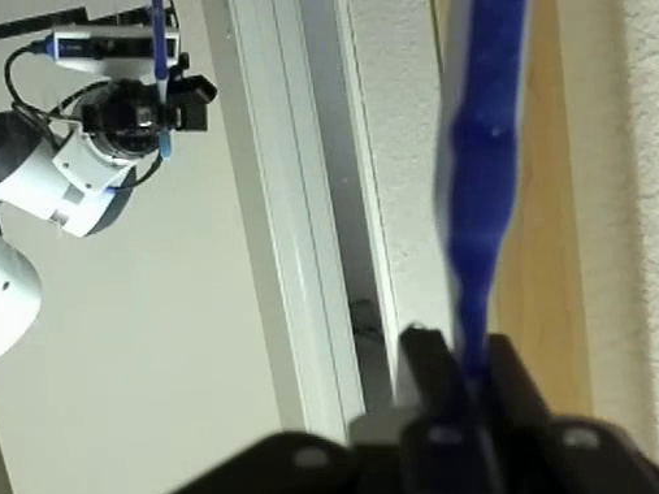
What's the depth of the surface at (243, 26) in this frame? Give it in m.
2.11 m
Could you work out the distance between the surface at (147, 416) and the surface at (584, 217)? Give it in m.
2.31 m
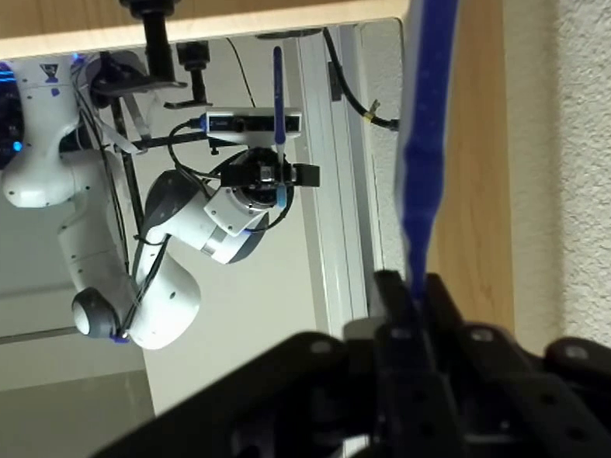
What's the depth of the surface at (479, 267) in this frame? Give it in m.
0.41 m
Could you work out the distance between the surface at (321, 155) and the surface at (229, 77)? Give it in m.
0.49 m
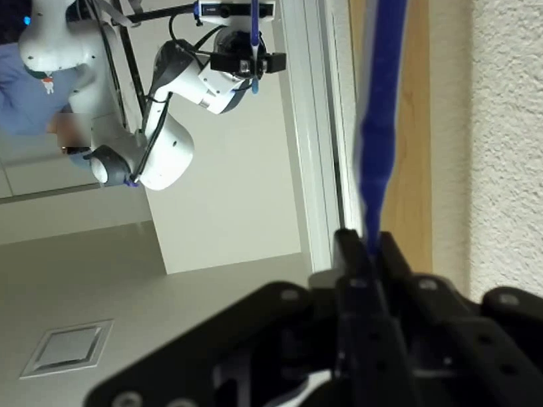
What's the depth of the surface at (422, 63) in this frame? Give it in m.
0.43 m
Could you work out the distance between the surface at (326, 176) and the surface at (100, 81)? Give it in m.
1.11 m
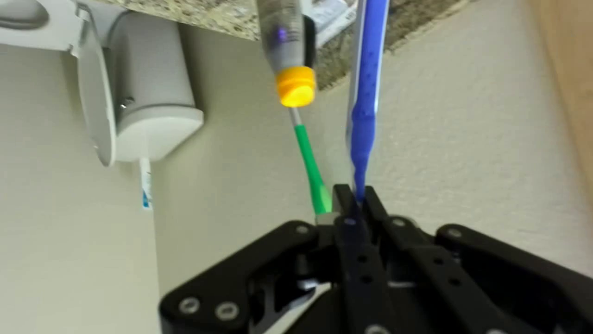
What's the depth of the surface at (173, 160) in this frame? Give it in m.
1.00 m
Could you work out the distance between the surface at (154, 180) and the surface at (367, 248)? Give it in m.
1.10 m
